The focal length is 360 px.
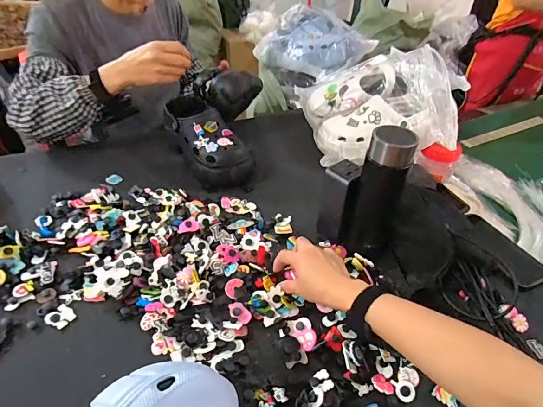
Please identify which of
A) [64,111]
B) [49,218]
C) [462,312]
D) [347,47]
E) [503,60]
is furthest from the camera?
[503,60]

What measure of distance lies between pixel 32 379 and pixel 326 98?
2.428 ft

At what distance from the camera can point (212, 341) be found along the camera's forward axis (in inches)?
17.47

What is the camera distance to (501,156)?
104.4 centimetres

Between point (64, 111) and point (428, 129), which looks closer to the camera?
point (64, 111)

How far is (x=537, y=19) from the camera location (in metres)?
1.164

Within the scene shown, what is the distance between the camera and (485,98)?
130.7 centimetres

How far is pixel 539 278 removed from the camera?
530 millimetres

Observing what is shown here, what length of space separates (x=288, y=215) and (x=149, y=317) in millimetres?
290

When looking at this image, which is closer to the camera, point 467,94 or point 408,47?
point 467,94

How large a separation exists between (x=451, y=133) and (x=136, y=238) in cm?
65.3

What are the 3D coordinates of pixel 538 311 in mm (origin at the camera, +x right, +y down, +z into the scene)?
(395, 160, 502)

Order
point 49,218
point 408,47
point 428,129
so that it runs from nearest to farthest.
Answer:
point 49,218, point 428,129, point 408,47

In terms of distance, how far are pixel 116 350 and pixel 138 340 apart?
0.086 feet

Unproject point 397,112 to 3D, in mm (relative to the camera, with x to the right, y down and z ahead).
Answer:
(268, -190, 770)

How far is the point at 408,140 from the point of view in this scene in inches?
18.27

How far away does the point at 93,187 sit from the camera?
68.3 cm

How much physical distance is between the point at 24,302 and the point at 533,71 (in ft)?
5.297

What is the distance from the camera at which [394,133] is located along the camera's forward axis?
0.470 m

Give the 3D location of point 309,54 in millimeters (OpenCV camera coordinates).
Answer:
(115, -433, 1100)

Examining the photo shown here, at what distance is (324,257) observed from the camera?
466 mm

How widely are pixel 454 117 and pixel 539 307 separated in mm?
436

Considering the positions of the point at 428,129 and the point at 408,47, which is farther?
the point at 408,47
